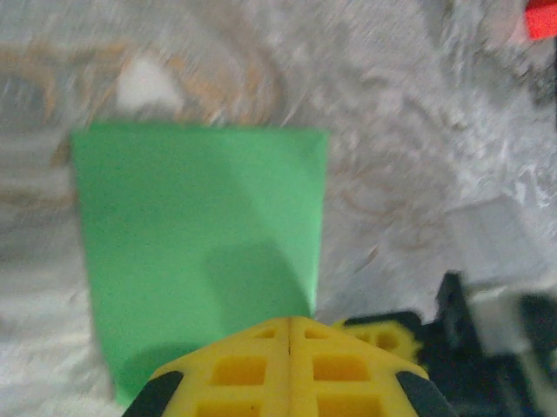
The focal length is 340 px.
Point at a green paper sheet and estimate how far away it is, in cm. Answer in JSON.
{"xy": [202, 216], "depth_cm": 13.3}
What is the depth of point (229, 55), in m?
0.130
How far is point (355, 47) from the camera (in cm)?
16.9
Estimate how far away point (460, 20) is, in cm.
22.3
